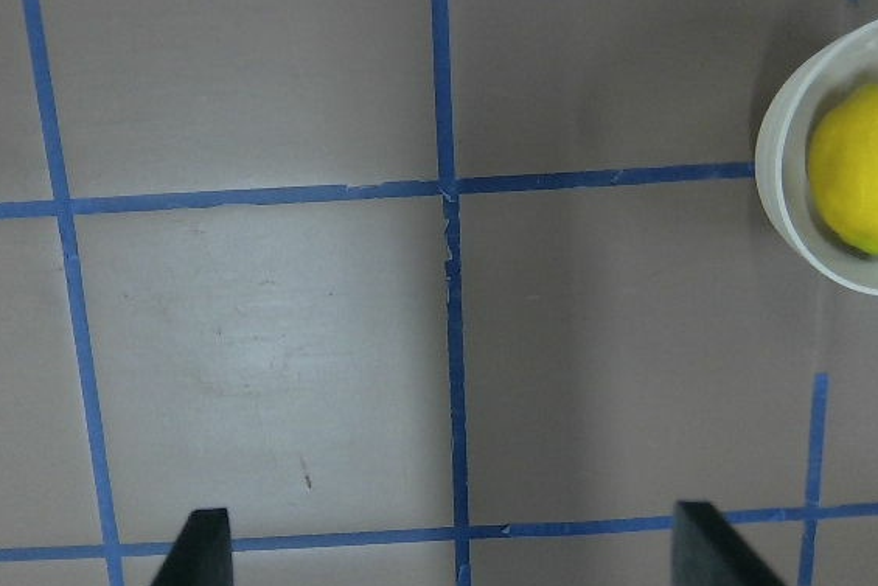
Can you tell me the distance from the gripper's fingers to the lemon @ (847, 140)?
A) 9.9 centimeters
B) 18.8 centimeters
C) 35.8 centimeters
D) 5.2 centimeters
C) 35.8 centimeters
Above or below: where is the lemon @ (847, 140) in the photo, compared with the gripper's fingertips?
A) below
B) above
B) above
